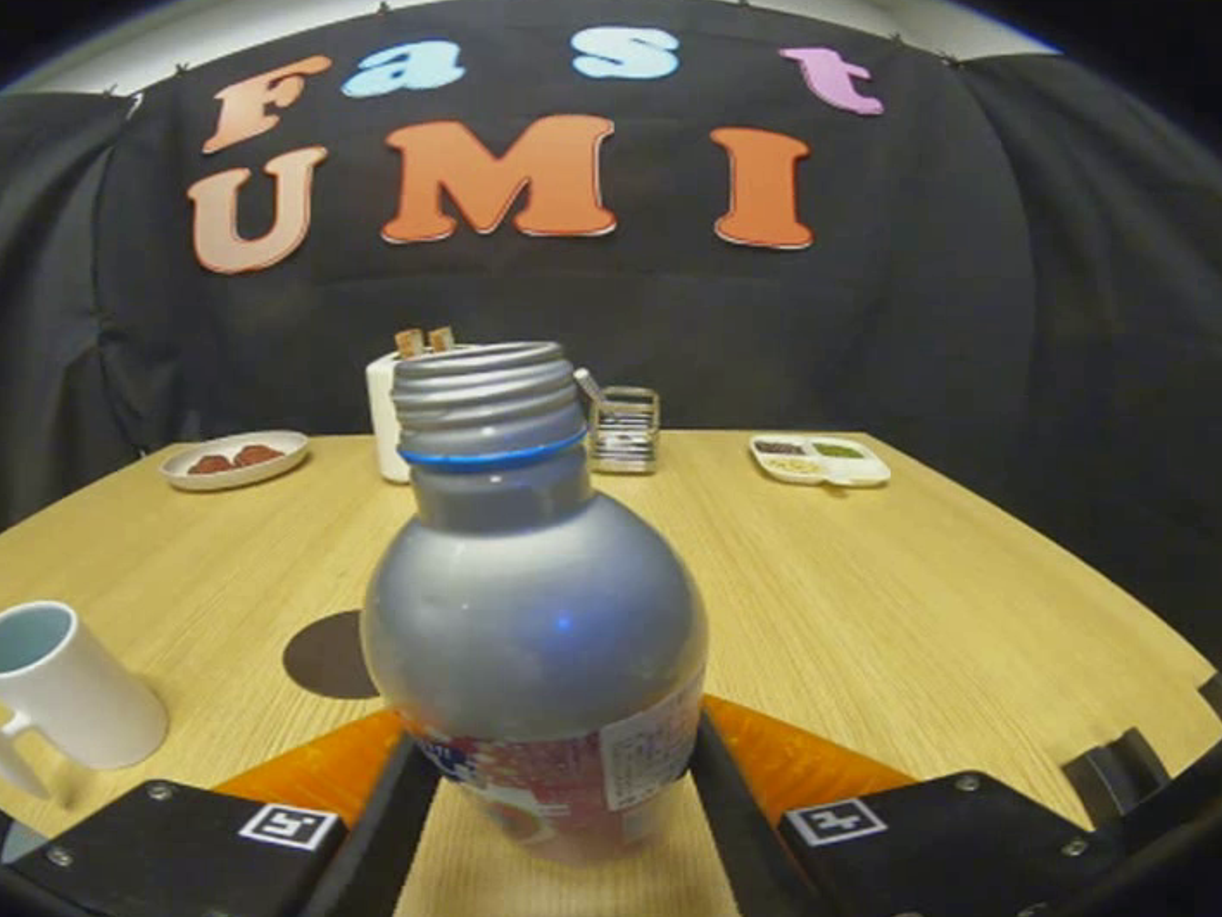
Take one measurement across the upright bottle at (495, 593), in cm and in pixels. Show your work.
Real size ≈ 6.5 cm
Edges: (371, 577), (705, 622)
Apparent size = √((705 − 371)² + (622 − 577)²) = 337 px
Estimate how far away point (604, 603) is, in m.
0.091
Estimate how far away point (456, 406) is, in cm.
8.5
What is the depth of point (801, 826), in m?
0.069
